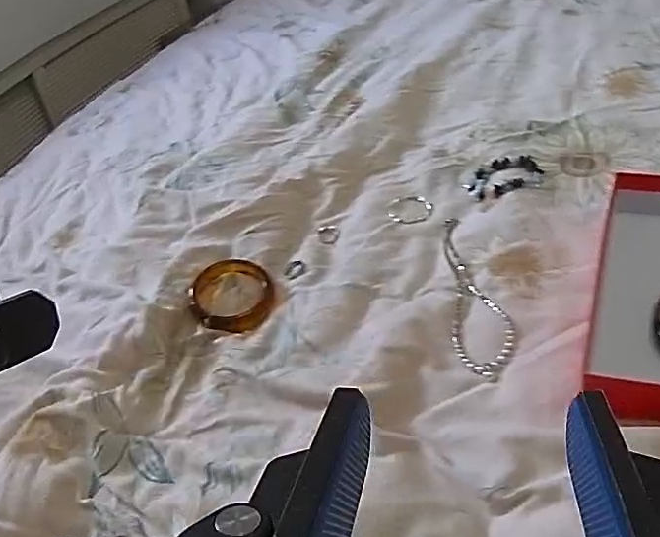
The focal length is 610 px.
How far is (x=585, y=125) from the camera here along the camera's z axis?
0.590 meters

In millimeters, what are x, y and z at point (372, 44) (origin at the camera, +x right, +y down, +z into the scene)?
(62, -379, 987)

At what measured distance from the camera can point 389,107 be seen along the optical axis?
0.704 m

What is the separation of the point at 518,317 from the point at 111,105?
101.8 cm

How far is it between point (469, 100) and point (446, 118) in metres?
0.045

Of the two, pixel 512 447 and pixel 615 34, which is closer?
pixel 512 447

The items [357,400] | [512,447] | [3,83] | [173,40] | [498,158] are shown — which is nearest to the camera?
[357,400]

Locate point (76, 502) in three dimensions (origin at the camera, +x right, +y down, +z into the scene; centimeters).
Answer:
(-18.4, 15.9, 37.7)

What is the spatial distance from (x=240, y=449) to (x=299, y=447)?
4.5 centimetres

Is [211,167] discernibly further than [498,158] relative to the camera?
Yes

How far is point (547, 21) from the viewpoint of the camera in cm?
88.9

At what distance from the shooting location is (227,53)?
3.987 feet

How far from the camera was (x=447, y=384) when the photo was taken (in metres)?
0.402

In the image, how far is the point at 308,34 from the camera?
1.124 metres

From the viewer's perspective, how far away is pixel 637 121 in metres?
0.566

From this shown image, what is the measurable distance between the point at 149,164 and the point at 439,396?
591mm

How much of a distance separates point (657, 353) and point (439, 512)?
0.177 metres

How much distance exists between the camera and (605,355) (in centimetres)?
36.6

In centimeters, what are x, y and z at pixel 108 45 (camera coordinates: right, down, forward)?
(-79.9, -74.4, 191.8)

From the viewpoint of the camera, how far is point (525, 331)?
1.350 ft

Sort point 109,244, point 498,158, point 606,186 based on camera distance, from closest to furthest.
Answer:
point 606,186
point 498,158
point 109,244

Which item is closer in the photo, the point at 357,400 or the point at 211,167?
the point at 357,400

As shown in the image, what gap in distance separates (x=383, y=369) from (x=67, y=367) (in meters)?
0.293
